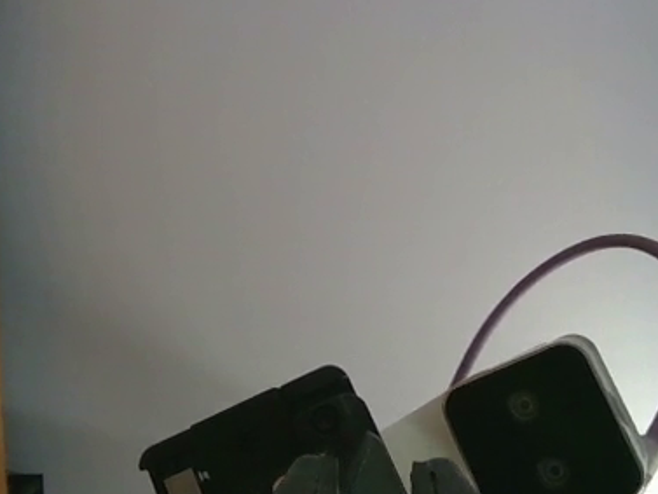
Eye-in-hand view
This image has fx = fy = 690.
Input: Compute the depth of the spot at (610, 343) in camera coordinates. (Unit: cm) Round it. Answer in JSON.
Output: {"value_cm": 74}
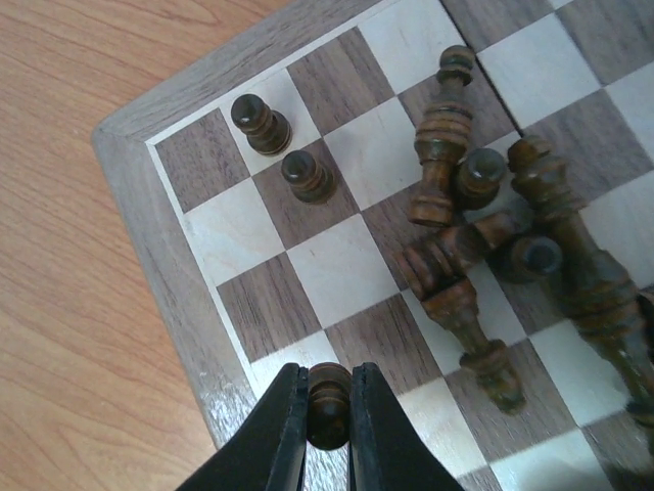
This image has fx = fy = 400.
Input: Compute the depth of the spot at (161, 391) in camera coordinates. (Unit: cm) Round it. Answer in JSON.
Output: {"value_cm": 17}
